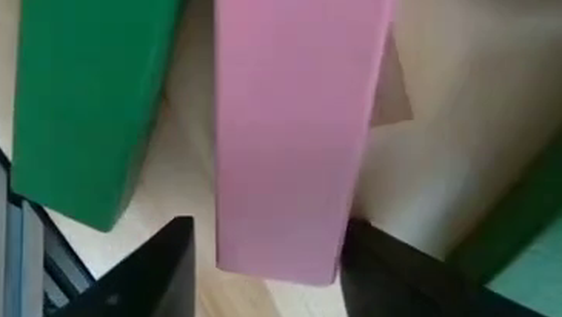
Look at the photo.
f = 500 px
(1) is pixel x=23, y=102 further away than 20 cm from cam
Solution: no
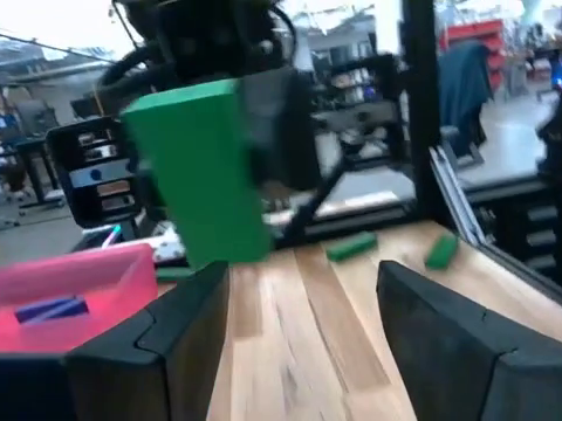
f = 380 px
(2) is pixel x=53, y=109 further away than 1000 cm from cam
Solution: no
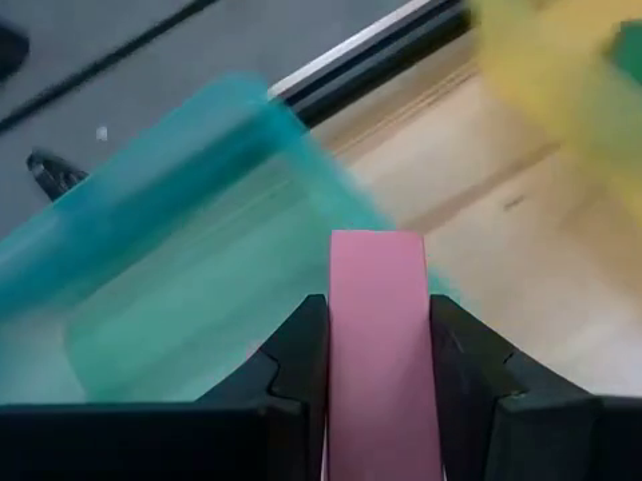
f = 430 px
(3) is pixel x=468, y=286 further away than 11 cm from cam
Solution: yes
